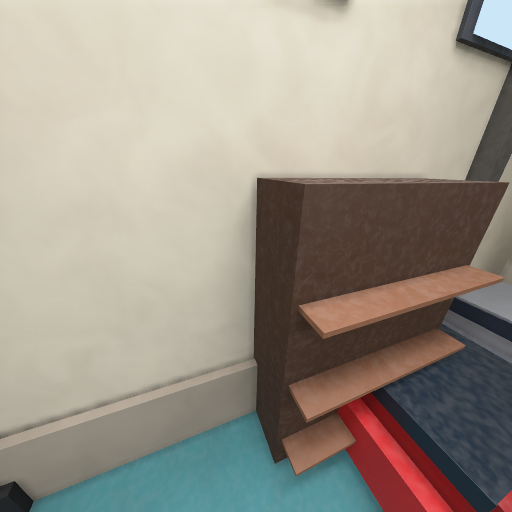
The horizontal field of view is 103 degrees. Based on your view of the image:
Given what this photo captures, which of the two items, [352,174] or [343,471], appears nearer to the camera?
[352,174]

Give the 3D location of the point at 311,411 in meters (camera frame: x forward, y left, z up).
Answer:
(0.992, -0.271, -0.759)

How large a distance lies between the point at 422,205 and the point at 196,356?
156.3 centimetres

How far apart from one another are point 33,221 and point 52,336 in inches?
22.93

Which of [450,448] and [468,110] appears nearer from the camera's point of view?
[450,448]

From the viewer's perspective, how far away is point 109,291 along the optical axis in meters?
1.026

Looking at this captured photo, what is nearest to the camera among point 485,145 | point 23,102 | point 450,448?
point 23,102

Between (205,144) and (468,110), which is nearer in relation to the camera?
(205,144)

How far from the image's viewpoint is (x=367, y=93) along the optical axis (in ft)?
3.677

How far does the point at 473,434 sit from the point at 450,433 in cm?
11.1

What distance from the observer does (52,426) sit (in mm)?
1134

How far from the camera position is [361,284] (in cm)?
100.6

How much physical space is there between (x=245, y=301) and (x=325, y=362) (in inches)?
23.30

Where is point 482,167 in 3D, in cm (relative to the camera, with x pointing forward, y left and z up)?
(160.9, -179.3, 70.1)

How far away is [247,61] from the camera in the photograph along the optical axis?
874 millimetres

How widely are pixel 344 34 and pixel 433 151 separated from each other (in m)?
1.032

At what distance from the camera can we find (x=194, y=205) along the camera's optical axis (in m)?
1.017

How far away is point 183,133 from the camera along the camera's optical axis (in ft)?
2.916

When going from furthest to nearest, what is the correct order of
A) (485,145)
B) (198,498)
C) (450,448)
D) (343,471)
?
(485,145)
(343,471)
(198,498)
(450,448)

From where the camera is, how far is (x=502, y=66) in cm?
139.4

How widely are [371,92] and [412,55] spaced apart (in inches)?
12.28

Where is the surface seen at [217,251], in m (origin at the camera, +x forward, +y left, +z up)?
(1.154, 0.219, 0.026)

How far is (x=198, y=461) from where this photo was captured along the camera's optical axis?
142.5 cm
